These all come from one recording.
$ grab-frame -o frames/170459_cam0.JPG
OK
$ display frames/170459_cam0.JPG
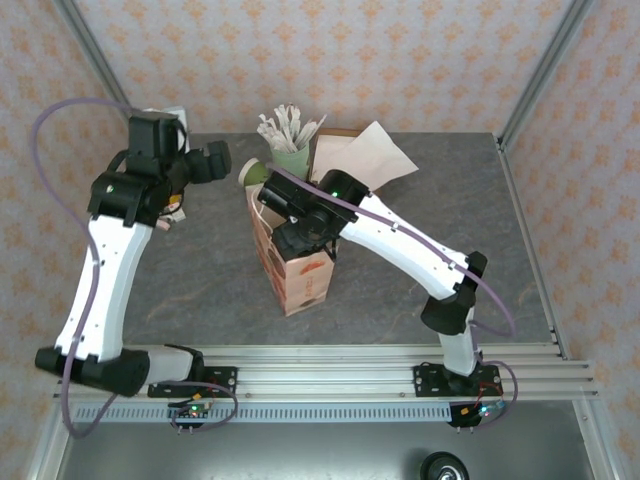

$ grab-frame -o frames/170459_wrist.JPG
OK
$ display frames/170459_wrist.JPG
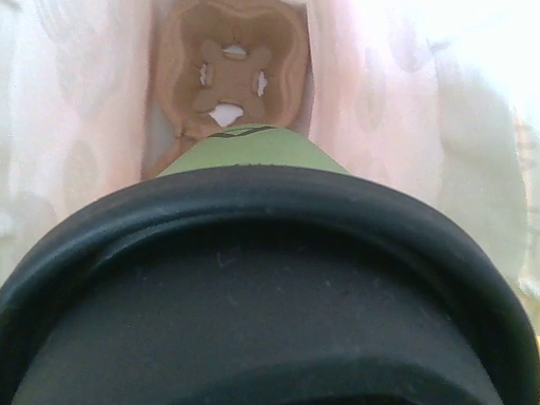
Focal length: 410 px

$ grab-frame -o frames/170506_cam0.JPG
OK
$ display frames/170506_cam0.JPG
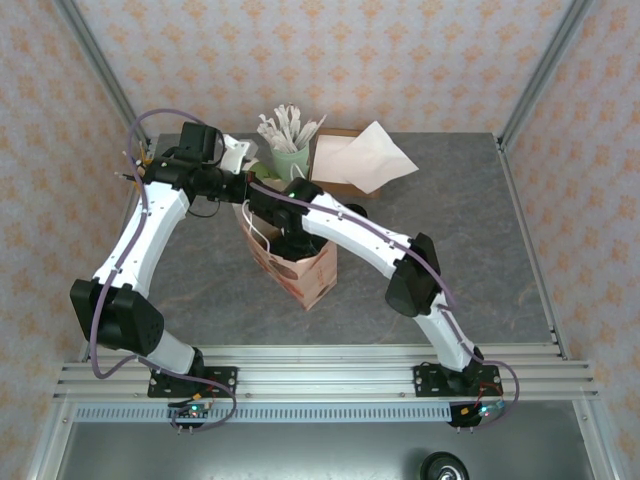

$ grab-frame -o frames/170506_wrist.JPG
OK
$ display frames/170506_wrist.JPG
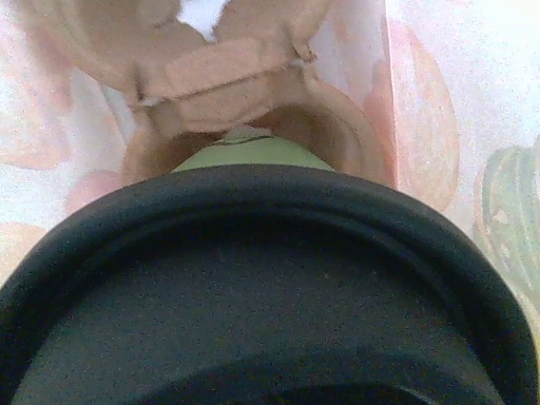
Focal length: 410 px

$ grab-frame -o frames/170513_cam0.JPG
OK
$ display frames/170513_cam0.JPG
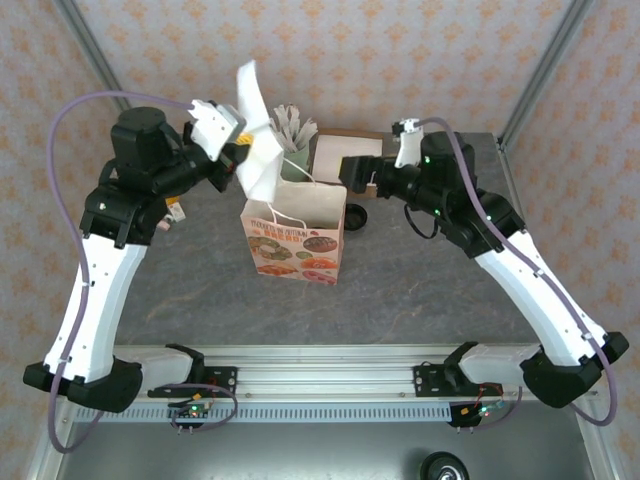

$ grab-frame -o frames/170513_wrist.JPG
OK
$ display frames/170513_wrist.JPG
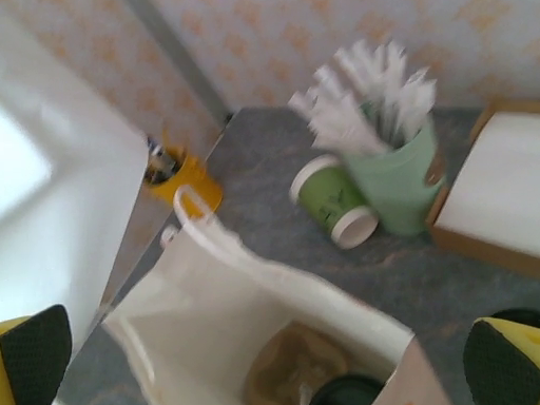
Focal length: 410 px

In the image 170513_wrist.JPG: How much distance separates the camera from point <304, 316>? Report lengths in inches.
17.4 inches

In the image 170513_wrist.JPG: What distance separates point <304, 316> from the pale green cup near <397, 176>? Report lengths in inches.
7.3 inches

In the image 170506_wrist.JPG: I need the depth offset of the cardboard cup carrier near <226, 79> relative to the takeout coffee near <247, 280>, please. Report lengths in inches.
3.3 inches

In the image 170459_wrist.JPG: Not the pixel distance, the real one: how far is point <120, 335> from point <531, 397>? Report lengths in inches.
2.3 inches

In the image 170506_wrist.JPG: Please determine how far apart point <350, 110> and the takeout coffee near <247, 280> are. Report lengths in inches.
4.3 inches

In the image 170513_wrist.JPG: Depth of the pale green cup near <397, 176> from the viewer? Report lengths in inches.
18.4 inches

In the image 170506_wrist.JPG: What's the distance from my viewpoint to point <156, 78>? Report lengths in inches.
5.5 inches

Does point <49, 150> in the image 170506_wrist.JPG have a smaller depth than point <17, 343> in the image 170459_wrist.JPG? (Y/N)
N

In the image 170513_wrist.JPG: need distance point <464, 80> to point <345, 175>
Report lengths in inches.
8.9 inches

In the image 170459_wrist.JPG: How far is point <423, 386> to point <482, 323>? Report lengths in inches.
1.0 inches

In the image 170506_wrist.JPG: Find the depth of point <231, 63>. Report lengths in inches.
5.4 inches

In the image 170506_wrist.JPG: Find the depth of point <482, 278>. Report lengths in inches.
2.6 inches

